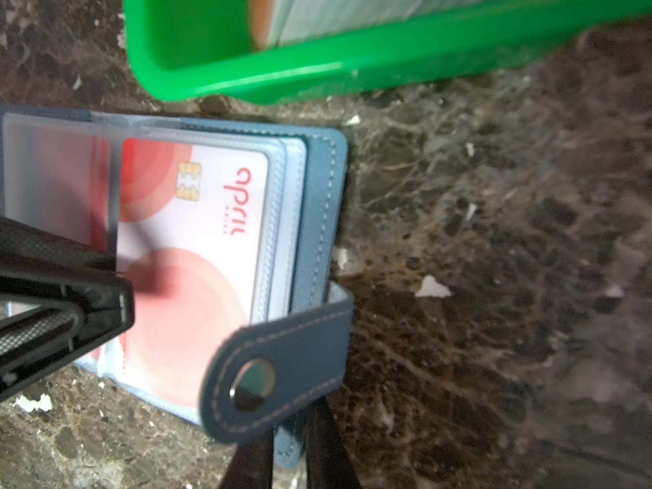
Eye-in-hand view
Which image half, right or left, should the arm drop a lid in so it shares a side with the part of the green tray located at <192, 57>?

left

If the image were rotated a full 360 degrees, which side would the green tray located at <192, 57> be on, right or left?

left

